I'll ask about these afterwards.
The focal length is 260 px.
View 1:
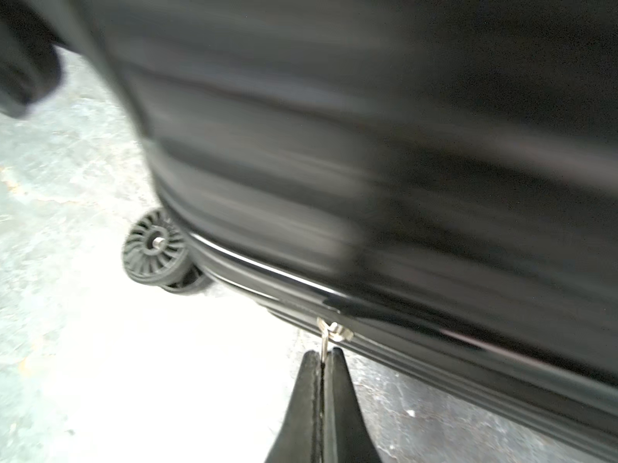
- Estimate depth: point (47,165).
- Somewhere near 28.7 centimeters.
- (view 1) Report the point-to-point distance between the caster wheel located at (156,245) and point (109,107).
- I get 23.6 centimeters.
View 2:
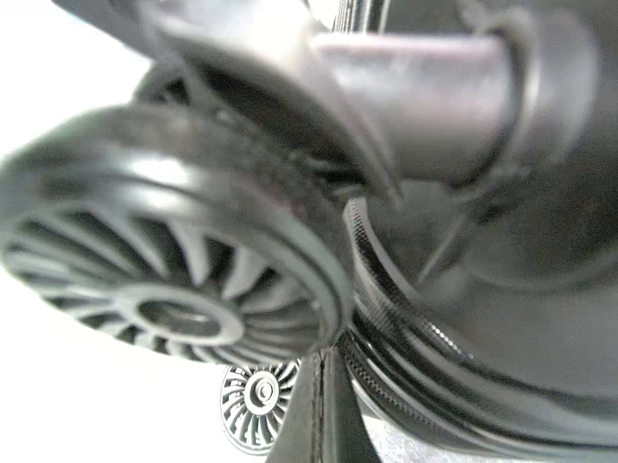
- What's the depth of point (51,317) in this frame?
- Approximately 21.7 centimeters.
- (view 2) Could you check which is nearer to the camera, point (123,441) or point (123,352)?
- Point (123,441) sits closer.
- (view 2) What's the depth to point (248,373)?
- Depth: 19.2 centimeters.
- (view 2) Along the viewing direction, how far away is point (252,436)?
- Estimated at 17.2 centimeters.
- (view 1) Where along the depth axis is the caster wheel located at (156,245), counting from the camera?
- Somewhere near 20.7 centimeters.
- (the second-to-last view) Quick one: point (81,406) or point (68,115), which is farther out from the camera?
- That's point (68,115).
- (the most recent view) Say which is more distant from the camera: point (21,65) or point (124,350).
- The farther one is point (21,65).
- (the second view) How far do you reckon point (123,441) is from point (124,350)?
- Straight line: 5.4 centimeters.
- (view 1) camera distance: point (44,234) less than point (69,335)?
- no
